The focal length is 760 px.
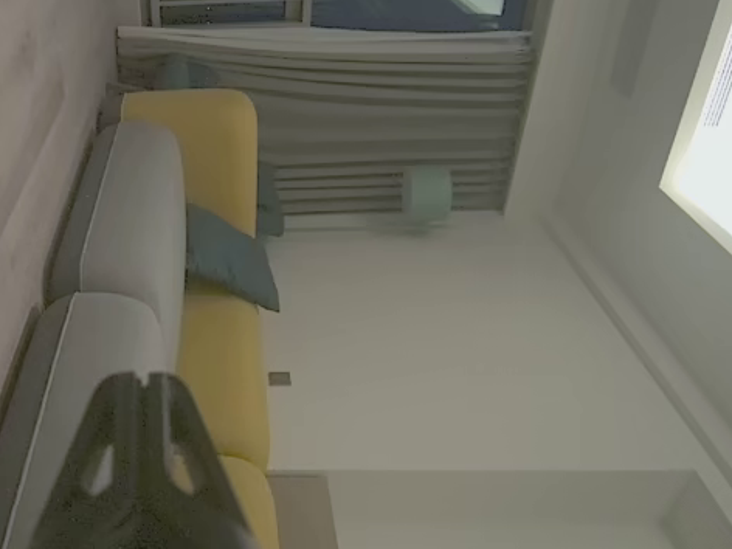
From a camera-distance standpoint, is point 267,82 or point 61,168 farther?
point 267,82

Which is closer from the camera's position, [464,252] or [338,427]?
[338,427]

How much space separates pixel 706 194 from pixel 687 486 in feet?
4.407

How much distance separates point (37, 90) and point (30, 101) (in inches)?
5.19

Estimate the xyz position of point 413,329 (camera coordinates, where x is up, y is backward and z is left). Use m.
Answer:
(-0.264, -3.787, -0.205)

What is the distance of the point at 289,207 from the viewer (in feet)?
14.973

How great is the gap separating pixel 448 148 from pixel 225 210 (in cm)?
171.0

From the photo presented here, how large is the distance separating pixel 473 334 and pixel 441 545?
109.1 cm

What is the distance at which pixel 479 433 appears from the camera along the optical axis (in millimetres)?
3249

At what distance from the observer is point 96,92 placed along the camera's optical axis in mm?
3085

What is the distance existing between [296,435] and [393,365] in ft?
2.213

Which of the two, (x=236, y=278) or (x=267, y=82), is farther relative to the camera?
(x=267, y=82)

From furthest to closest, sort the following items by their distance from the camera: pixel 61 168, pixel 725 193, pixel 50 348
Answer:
pixel 725 193, pixel 61 168, pixel 50 348

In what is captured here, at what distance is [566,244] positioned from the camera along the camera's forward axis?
4.763 metres

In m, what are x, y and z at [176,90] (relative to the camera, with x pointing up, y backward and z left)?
(0.901, -3.602, 0.913)

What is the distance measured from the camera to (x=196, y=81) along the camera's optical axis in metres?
3.816

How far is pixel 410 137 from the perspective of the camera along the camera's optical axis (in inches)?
177.73

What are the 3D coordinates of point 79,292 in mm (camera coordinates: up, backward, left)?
(-46, -1995, 788)

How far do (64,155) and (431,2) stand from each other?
9.404 feet

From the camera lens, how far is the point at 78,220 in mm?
2262

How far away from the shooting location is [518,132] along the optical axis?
4670mm

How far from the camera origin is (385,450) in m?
3.044

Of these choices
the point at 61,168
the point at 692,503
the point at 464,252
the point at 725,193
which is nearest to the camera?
the point at 61,168
